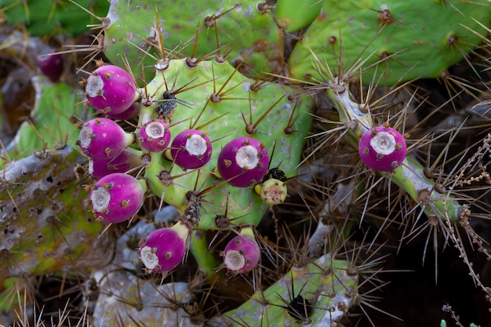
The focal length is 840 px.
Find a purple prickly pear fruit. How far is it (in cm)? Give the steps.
Position in the image: (103, 139)
Endpoints: (78, 138), (133, 140)
Size in pixels = √((133 − 78)² + (140 − 138)²) = 55 px
Real size ≈ 5.2 cm
Distance = focal length × real size / size in pixels = 840 × 5.2 / 55 = 79.4 cm
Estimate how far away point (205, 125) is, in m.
0.921
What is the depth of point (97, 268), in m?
1.177
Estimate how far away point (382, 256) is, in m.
1.048
